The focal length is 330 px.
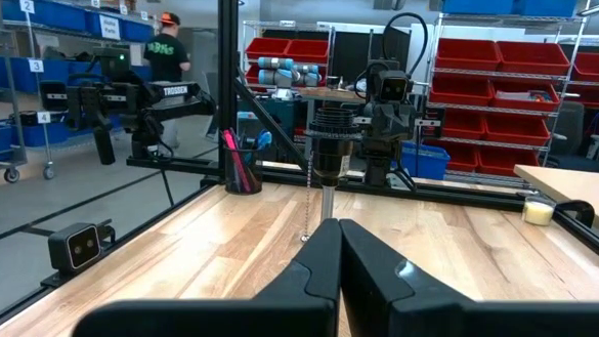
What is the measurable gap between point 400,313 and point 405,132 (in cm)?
54.8

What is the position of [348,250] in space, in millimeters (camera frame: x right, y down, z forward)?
(13, 21, 84)

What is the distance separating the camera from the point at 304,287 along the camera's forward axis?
0.061 meters

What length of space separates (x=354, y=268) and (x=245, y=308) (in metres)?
0.052

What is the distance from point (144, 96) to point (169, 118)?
0.247 feet

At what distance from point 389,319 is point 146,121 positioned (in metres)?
0.800

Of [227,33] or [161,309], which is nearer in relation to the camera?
[161,309]

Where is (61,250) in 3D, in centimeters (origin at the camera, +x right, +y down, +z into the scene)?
(-26.8, 9.3, 37.6)

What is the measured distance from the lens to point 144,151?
2.597 ft

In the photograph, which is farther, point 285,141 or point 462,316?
point 285,141

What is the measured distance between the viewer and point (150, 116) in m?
0.756

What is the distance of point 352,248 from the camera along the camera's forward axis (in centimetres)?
8.2

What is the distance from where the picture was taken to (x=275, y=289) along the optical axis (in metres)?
0.060

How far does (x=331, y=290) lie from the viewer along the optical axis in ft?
0.198

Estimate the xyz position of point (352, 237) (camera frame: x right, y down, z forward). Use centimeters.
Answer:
(1.5, 1.9, 8.9)

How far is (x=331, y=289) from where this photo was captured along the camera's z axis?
0.061 meters

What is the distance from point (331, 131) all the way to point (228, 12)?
49.7cm

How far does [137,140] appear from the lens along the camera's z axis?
784 millimetres

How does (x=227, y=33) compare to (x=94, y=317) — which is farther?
(x=227, y=33)

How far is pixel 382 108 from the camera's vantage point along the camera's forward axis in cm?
57.4
